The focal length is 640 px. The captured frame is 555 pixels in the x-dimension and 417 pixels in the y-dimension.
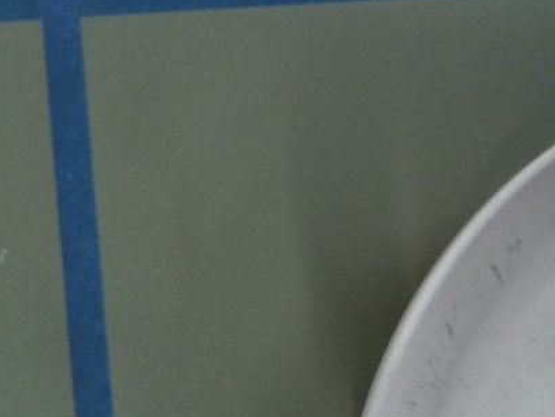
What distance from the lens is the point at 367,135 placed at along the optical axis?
0.182m

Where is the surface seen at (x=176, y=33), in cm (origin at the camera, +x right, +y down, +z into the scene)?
(-2.8, -4.8, 17.8)

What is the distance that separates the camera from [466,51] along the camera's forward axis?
18.4 centimetres

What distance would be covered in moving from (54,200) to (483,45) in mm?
129

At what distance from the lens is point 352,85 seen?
7.16 inches

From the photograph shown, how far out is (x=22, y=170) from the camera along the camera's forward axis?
0.574ft

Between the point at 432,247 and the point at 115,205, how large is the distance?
0.090 metres

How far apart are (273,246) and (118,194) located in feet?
0.147

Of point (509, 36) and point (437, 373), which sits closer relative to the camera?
point (437, 373)

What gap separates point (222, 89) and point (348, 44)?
38mm

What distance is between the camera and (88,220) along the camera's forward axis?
176 mm

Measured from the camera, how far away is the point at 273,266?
180 mm

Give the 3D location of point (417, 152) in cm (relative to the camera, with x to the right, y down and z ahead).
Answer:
(4.0, -1.6, 18.3)

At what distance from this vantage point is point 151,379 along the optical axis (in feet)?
0.582

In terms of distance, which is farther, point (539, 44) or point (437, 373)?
point (539, 44)

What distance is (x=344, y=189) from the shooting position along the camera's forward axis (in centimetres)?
18.2

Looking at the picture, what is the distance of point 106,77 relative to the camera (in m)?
0.177

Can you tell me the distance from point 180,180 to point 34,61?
1.97 inches

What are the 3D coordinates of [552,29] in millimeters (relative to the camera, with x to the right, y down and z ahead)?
(82, -53, 186)

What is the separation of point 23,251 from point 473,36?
0.460 ft
